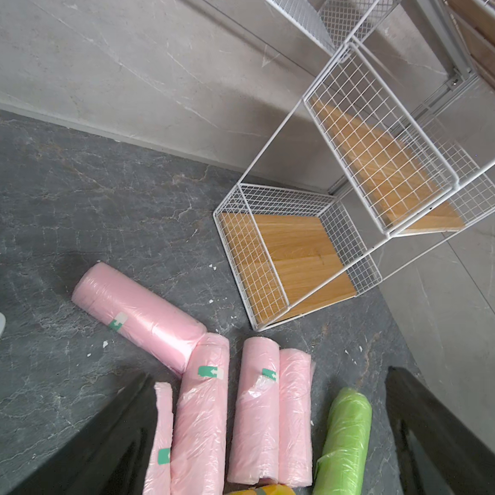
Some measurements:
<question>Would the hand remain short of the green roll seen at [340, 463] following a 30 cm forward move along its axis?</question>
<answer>No</answer>
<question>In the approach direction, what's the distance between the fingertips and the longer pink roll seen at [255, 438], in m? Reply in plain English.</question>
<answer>For the fingertips to be even with the longer pink roll seen at [255, 438], the arm must advance 0.11 m.</answer>
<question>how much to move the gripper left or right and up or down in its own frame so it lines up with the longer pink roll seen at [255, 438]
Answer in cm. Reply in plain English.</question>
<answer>To center the longer pink roll seen at [255, 438] on the tool axis, the gripper moves 2 cm left and 23 cm down.</answer>
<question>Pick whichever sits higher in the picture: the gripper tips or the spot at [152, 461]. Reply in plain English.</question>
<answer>In the picture, the gripper tips appear higher than the spot at [152, 461].</answer>
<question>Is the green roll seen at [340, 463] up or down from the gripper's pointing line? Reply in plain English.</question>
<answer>To aim directly at the green roll seen at [340, 463], the end effector must shift, in its own frame, down.</answer>
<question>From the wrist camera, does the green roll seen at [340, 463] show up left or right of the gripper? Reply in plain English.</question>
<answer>From the hand's current position, the green roll seen at [340, 463] is to the right.</answer>
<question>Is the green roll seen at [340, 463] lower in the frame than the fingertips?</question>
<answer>Yes.</answer>
